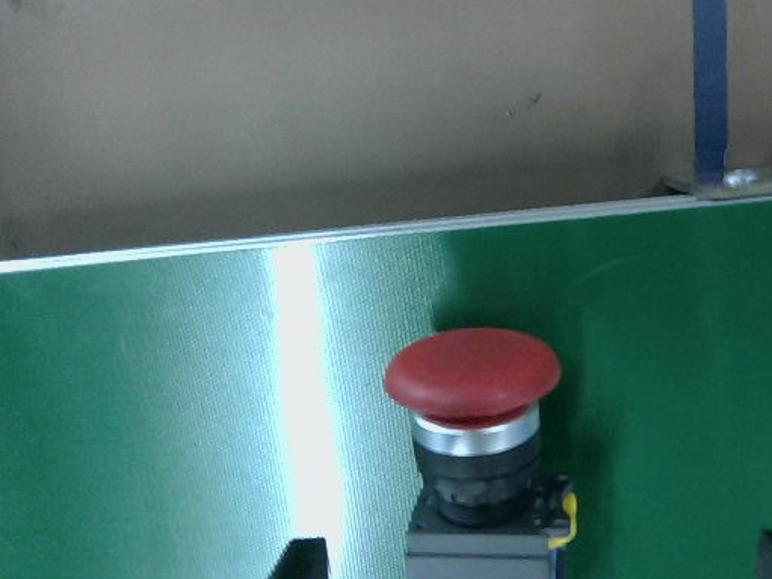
(1) Current distance from fingertips to the red button (inches)?
Solution: 1.7 inches.
